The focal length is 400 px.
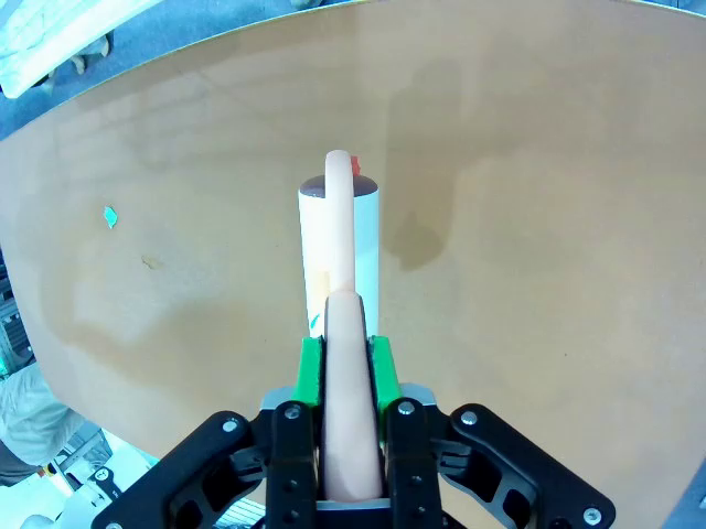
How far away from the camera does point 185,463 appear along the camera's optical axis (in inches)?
3.52

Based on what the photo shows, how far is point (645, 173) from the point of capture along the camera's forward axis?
0.722 ft

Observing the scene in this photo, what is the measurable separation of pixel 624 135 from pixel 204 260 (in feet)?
1.266

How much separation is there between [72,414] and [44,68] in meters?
1.435

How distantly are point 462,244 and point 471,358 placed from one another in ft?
0.325

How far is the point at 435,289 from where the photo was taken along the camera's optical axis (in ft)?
1.012

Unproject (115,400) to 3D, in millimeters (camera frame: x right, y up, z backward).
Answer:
(-413, -223, -578)

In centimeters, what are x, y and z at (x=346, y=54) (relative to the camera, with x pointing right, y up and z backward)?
(-0.5, 16.4, -26.9)

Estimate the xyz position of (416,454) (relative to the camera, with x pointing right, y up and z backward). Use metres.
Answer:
(0.016, -0.047, -0.095)

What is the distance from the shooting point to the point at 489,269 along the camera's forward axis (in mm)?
287

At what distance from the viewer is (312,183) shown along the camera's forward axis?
0.179m

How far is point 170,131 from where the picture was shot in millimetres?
348

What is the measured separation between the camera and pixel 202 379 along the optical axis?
1.488ft

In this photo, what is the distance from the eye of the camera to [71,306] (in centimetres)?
53.7

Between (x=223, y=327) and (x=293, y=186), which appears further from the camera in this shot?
(x=223, y=327)

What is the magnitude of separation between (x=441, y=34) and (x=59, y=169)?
1.701 feet

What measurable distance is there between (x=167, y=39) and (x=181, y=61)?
110.8 centimetres

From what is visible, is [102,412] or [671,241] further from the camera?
[102,412]

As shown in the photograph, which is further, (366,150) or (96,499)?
(96,499)

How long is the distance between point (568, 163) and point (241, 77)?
0.269 metres

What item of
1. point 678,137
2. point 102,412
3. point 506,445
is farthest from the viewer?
point 102,412

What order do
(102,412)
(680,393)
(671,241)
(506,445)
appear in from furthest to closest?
(102,412), (680,393), (671,241), (506,445)

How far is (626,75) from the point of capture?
0.666 ft
